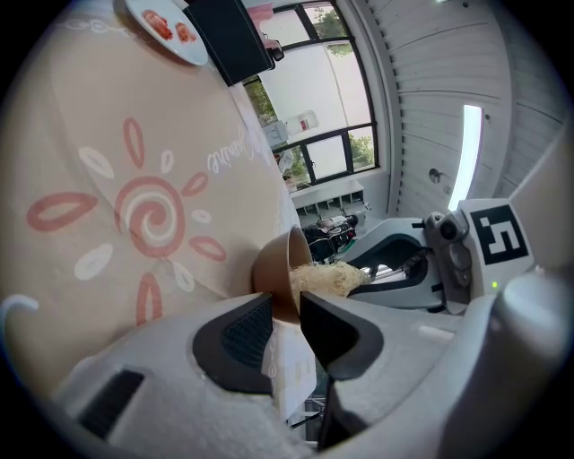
1. Does pixel x=379, y=232 appear deeper in the image than the scrubber at x=326, y=278? Write 1 for yes and 0 for no.
1
2. Identify the one closer to the camera: pixel x=326, y=160 or pixel x=269, y=348. Answer in a sentence.
Of the two, pixel x=326, y=160 and pixel x=269, y=348, the one nearest the camera is pixel x=269, y=348.
3. Please report the distance between the lens and the brown bowl at x=273, y=267. [m] A rough figure will do. Answer in a sentence.
As far as I can tell, the brown bowl at x=273, y=267 is 0.12 m from the camera.
